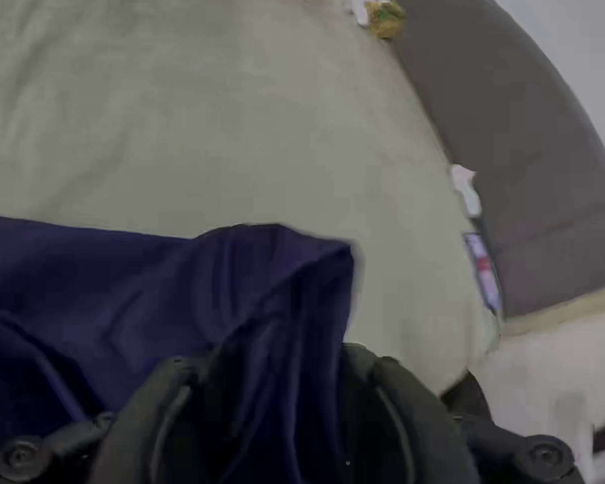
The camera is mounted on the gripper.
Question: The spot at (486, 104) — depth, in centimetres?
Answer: 54.8cm.

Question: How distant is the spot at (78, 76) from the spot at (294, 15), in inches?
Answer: 14.5in.

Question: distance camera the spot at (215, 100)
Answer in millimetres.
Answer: 217mm.

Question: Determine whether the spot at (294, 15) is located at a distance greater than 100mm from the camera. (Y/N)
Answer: Y.

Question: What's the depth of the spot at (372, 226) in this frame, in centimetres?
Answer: 29.8cm.

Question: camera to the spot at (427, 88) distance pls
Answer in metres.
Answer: 0.677m.

